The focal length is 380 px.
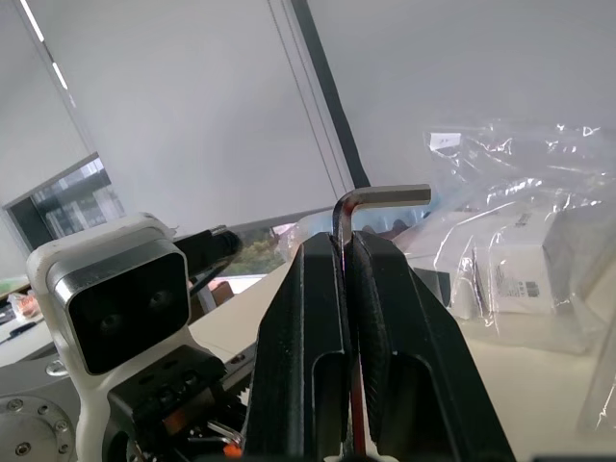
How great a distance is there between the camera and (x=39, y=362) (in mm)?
184

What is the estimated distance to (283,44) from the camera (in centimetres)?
92.6

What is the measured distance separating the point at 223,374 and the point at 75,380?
53mm

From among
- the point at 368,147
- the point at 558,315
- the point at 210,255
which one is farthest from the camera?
the point at 368,147

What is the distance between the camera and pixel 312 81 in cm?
92.3

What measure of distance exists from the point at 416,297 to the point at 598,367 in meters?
0.29

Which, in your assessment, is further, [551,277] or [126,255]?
[551,277]

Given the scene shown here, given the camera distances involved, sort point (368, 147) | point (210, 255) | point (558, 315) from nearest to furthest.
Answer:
point (210, 255) < point (558, 315) < point (368, 147)

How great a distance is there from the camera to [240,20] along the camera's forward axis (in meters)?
0.96

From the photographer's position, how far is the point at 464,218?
1.331 ft

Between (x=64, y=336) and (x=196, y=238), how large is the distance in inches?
2.35

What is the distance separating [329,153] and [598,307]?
745mm

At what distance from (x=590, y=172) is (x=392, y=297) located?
0.43m

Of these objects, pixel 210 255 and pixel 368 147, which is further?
pixel 368 147

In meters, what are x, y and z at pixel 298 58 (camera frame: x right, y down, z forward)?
(-0.012, -0.417, 0.917)

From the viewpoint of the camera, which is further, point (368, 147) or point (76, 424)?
point (368, 147)

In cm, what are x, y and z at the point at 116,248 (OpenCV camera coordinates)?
(-6.2, 0.6, 12.7)

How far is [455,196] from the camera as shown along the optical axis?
1.464 feet

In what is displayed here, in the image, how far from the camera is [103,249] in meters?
0.12

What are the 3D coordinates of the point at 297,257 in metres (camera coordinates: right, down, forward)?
(-0.001, 0.006, 0.083)

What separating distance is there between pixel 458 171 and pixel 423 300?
0.44 m

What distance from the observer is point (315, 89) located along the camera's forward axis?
0.93 metres

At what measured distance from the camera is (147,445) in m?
0.12
